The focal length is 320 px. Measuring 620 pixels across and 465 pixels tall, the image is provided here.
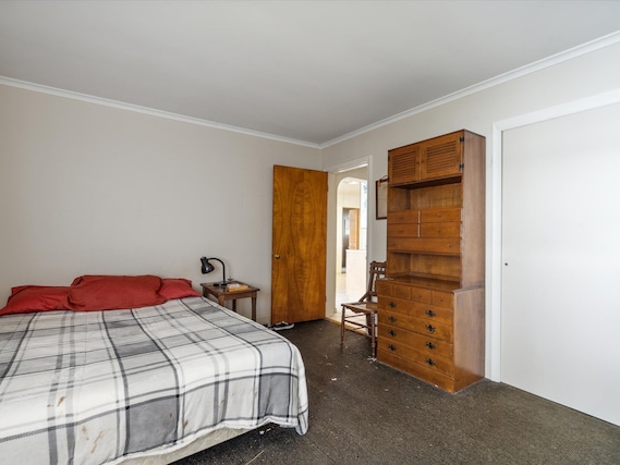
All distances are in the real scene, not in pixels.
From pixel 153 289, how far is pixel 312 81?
2505 millimetres

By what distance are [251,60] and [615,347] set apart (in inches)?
135

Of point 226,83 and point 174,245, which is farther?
point 174,245

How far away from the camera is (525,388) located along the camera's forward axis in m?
2.60

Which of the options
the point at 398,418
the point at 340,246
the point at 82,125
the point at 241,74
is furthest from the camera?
the point at 340,246

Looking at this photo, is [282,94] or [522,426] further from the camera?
[282,94]

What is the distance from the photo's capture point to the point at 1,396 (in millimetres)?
1366

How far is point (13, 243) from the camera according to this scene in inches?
120

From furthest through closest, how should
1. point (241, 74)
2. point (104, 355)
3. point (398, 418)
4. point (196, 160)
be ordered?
point (196, 160) > point (241, 74) > point (398, 418) > point (104, 355)

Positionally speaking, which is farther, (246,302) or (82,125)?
(246,302)

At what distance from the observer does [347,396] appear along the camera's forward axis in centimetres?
252

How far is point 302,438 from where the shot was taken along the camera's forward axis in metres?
2.01

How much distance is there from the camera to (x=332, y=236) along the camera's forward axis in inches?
198

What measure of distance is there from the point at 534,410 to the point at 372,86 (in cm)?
299

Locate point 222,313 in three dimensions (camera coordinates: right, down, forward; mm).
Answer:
(-743, 689, 2727)

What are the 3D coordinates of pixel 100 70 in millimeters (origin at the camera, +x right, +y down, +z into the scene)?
(-1818, -1413, 2802)

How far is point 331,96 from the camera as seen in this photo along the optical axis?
10.6 ft

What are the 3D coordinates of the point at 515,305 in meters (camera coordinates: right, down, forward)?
(1.77, 0.63, 2.69)

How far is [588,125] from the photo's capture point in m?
2.29

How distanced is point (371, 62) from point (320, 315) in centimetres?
341

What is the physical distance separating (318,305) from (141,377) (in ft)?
10.8

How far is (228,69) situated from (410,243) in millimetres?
2284

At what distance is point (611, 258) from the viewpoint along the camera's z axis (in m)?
2.18
